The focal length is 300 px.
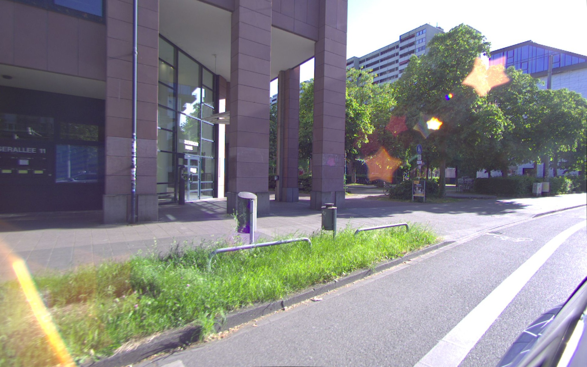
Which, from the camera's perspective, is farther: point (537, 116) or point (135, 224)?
point (537, 116)

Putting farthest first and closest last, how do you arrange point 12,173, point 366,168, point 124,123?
point 366,168 > point 12,173 > point 124,123

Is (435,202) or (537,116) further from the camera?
(537,116)

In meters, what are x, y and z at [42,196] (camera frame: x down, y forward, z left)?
(0.51, 9.61, 7.83)

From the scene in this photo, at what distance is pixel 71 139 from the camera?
474 inches

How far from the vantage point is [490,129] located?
16.4 meters

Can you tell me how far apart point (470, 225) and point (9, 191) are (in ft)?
48.1

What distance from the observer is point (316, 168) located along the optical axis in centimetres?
1263

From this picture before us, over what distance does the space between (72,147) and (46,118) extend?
3.65ft

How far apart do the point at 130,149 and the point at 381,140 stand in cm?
2905

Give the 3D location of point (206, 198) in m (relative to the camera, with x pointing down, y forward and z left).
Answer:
(0.92, 16.09, 4.42)

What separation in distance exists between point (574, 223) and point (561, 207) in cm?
647

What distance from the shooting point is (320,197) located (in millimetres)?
12335

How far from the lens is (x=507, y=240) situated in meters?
7.87

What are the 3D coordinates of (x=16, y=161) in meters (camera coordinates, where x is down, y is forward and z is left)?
(-0.54, 9.25, 8.32)

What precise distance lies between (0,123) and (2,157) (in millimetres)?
3276

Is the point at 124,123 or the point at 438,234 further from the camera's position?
the point at 124,123

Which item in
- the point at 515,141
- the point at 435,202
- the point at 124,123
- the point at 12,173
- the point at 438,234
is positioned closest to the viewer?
the point at 438,234

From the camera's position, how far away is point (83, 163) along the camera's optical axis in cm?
1023

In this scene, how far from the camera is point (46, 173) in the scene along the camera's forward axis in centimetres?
962

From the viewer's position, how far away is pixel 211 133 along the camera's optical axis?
1725cm

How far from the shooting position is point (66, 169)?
998 centimetres

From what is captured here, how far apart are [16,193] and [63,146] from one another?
1.86m
